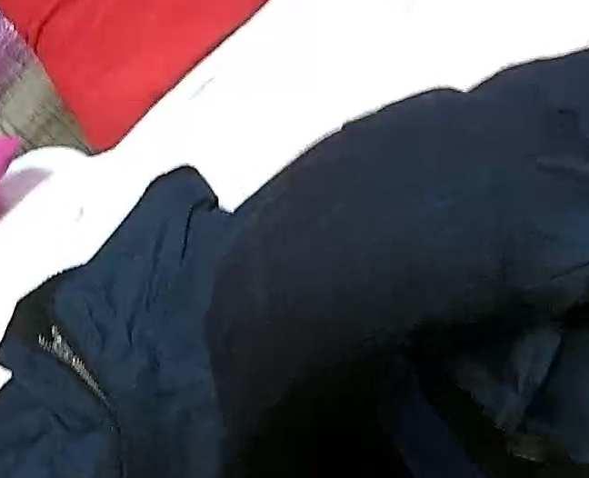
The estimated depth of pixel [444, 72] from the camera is 12.7 inches.
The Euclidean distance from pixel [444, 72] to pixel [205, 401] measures 9.0 inches.
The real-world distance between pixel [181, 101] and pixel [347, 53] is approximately 8.4 inches.
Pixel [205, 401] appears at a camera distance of 10.0 inches.
